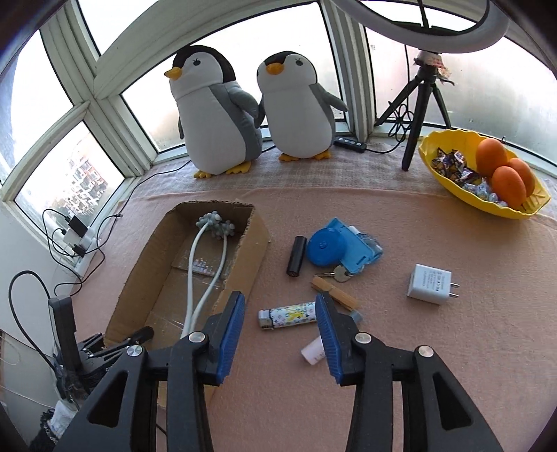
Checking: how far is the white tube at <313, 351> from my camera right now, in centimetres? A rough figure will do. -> It's 19 cm away.
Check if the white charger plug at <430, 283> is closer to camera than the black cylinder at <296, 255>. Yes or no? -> yes
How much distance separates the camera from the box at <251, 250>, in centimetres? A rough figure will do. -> That's 25 cm.
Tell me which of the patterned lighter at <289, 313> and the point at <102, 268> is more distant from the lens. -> The point at <102, 268> is further away.
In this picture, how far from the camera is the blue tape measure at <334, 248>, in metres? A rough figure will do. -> Roughly 0.25 m from the viewpoint.
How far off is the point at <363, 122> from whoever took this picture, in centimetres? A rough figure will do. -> That's 35 cm.
